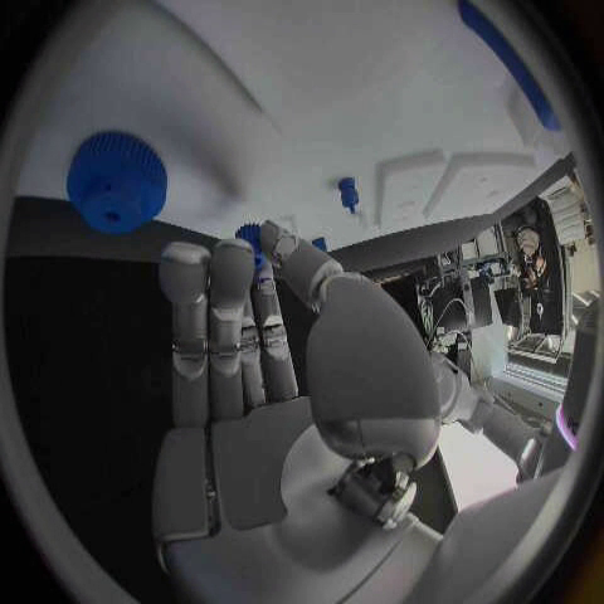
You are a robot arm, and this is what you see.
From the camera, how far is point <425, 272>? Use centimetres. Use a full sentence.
In this image, the depth of point <425, 272> is roughly 122.7 cm.
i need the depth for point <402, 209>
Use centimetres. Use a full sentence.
From the viewpoint of this photo, point <402, 209> is 15.0 cm away.
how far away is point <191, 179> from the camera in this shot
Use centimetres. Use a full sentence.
Point <191, 179> appears at a camera distance of 8.4 cm.
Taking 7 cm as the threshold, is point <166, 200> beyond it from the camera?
Yes.
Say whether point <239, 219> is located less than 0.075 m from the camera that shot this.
No.
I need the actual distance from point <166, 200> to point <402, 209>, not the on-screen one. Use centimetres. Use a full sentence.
In the real scene, point <166, 200> and point <402, 209> are separated by 21.3 cm, point to point.
